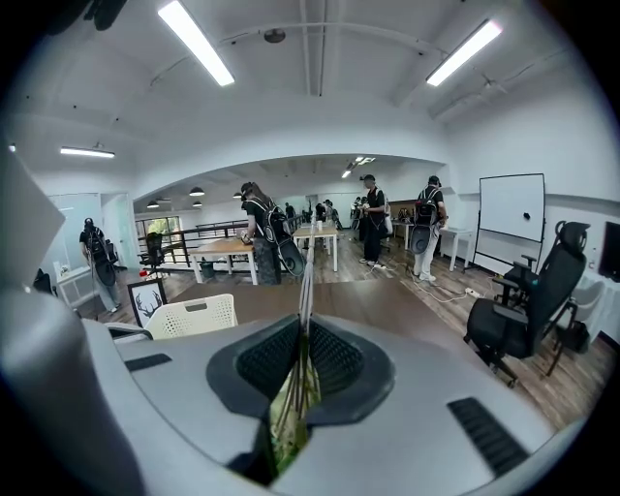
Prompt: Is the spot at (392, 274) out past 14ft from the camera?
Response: no

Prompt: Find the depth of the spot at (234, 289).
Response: 2.4ft

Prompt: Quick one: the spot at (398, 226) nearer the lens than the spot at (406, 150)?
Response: no

